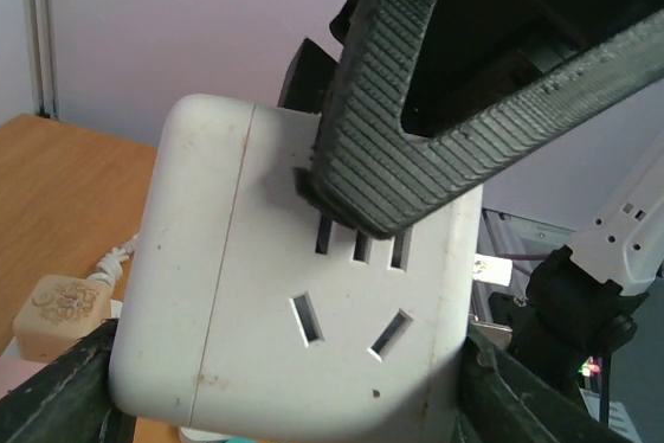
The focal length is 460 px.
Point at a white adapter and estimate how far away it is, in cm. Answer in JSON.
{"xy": [278, 326], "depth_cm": 7.8}
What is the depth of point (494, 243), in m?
0.692
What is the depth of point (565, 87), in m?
0.074
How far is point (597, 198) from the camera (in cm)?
73.1
